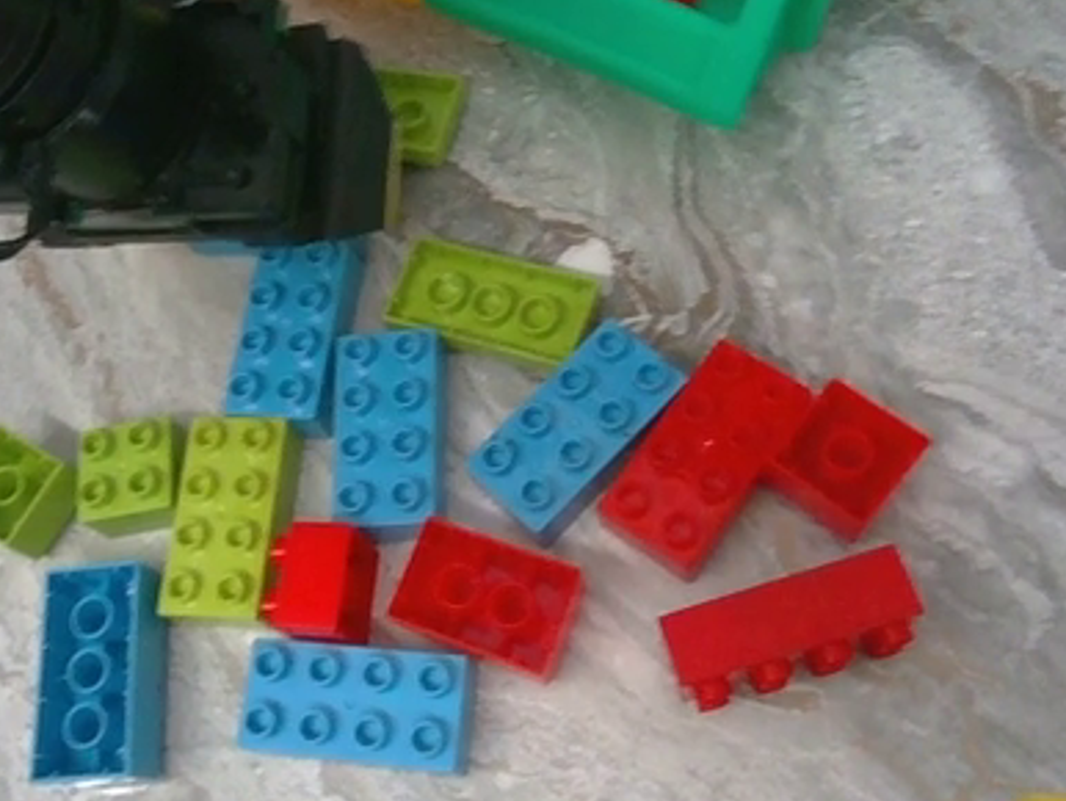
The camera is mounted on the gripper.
Input: To drag the blue brick seen at column 321, row 700 away from the red lego seen at column 498, row 600, should I pull it rightward in the picture? Format: JSON
Output: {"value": "no"}
Input: Poking the red lego seen at column 498, row 600 so it drifts toward the blue brick seen at column 321, row 700: right or left side, as the camera sees it? Format: JSON
Output: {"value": "right"}
